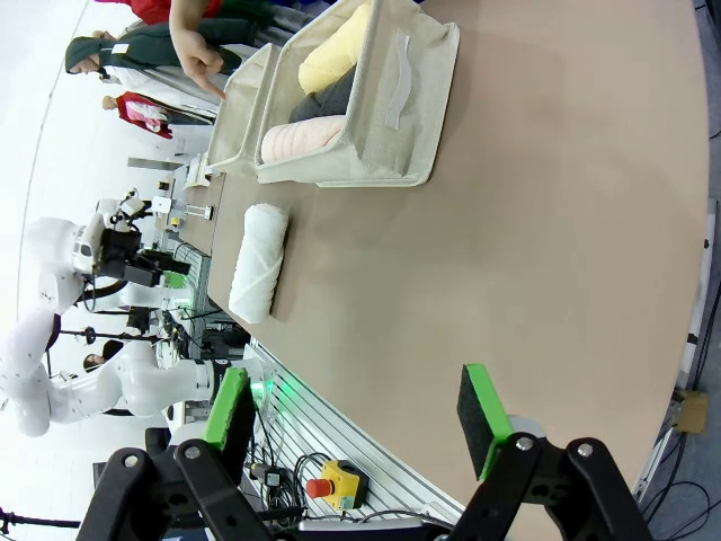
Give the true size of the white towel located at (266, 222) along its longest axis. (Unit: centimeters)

Estimated 21.8cm.

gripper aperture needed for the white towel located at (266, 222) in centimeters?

8.0cm wide.

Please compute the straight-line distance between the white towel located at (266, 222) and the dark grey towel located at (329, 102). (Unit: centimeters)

roughly 26.3cm

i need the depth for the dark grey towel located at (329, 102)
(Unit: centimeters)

51.0cm or so.

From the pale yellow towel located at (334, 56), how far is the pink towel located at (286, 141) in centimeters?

I get 13.2cm.

